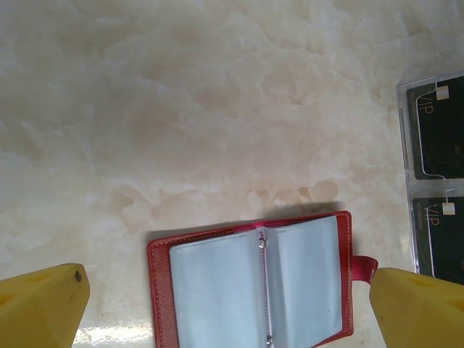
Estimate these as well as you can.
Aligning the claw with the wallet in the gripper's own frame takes 23 millimeters to the right and 83 millimeters down.
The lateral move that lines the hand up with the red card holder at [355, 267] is 103 millimeters to the right.
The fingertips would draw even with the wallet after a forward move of 77 millimeters.
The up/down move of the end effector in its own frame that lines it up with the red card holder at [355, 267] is 96 millimeters down.
